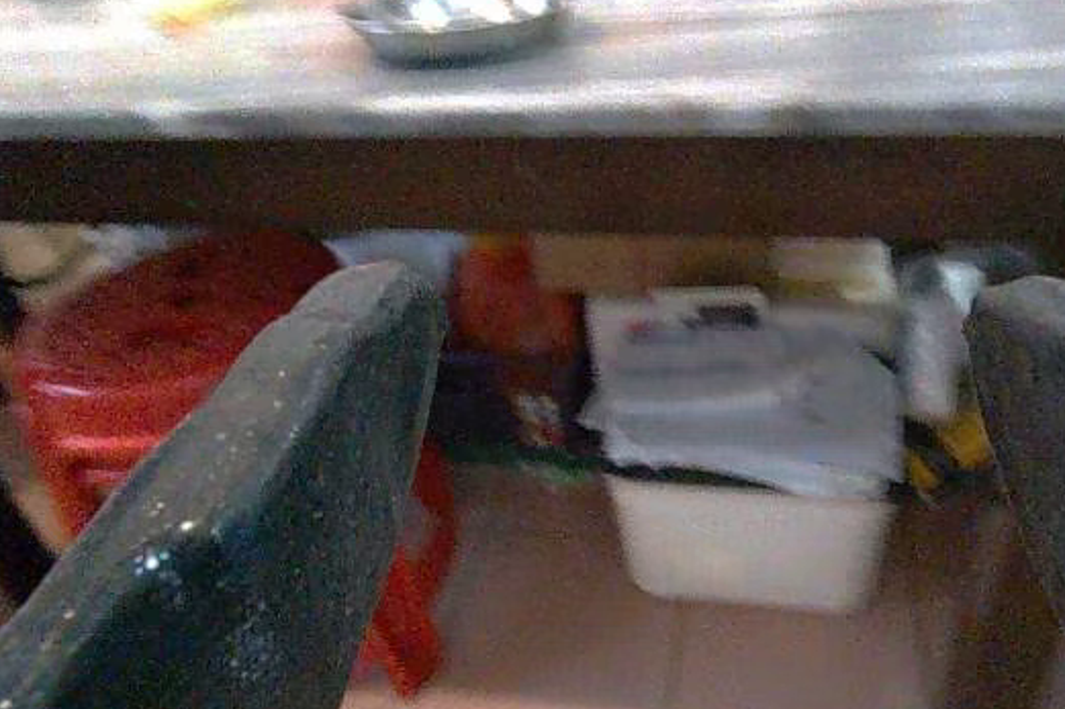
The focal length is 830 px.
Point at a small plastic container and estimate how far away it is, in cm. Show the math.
Location: (743, 544)
Edge pixels: (623, 534), (879, 558)
Apparent size = sqrt((879 - 623)^2 + (558 - 534)^2) = 257 px
True size ≈ 29.3 cm
Depth = focal length * true size / apparent size = 830 * 29.3 / 257 = 94.6 cm
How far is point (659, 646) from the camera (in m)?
0.983
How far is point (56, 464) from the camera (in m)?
0.751
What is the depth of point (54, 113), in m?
0.498
